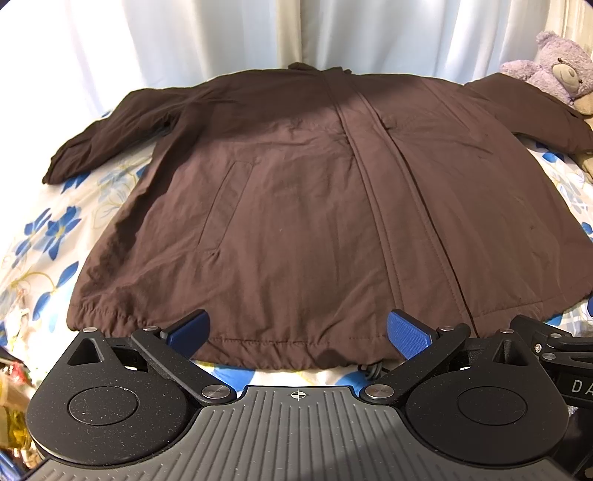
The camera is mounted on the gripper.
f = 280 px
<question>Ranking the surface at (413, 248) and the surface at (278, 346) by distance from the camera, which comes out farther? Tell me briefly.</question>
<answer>The surface at (413, 248) sits farther back.</answer>
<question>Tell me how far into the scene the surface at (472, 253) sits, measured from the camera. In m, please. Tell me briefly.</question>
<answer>Maybe 0.245 m.</answer>
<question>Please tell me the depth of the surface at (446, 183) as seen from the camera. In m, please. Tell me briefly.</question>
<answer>The depth is 0.308 m.</answer>
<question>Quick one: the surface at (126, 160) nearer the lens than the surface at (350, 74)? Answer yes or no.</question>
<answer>Yes.</answer>
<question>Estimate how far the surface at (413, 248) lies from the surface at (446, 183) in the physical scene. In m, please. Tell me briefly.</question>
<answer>Straight line: 0.119 m.</answer>
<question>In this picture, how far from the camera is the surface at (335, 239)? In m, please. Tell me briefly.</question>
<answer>The camera is 0.272 m from the surface at (335, 239).</answer>
